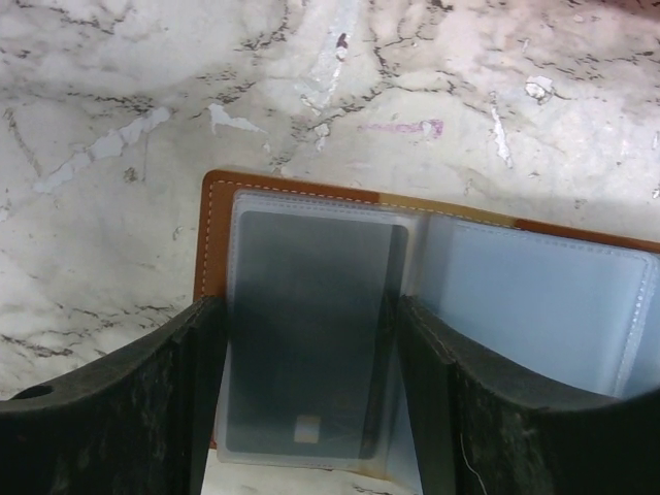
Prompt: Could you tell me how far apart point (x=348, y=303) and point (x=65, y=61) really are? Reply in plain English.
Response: Best guess: 12.6 cm.

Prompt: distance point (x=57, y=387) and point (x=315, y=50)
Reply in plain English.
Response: Somewhere around 11.6 cm.

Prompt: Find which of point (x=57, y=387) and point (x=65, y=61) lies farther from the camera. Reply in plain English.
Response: The farther one is point (x=65, y=61).

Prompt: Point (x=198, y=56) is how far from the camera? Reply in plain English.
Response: Depth: 14.5 cm.

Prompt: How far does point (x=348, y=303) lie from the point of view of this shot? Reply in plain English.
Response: Close to 14.8 cm.

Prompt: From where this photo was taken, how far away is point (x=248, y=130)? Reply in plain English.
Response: Roughly 14.8 cm.

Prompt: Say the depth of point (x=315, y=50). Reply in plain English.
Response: About 14.0 cm.

